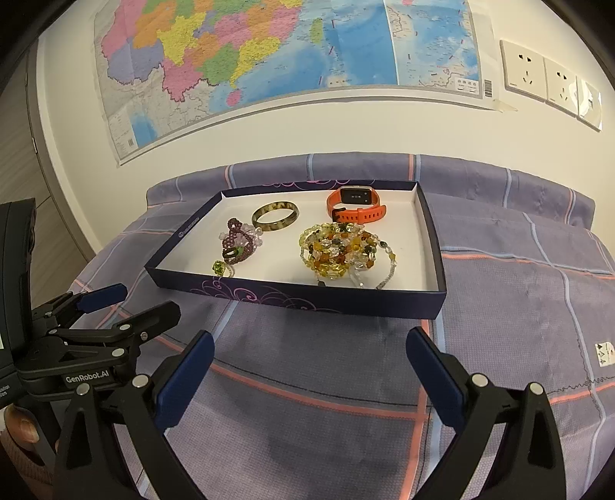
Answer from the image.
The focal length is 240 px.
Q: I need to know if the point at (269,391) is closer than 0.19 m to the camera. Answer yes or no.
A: Yes
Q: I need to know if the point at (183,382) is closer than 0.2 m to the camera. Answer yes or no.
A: Yes
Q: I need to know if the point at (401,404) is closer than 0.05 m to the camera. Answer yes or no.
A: No
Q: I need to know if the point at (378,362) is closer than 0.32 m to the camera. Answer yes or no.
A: Yes
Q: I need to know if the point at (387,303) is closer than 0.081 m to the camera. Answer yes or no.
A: No
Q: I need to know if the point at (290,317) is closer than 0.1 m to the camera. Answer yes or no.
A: No
